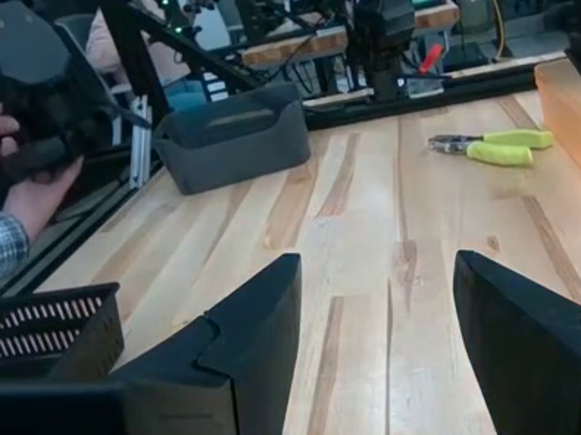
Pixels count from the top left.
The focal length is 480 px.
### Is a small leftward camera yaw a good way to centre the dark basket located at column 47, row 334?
Yes

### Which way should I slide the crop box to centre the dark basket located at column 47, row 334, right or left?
Left

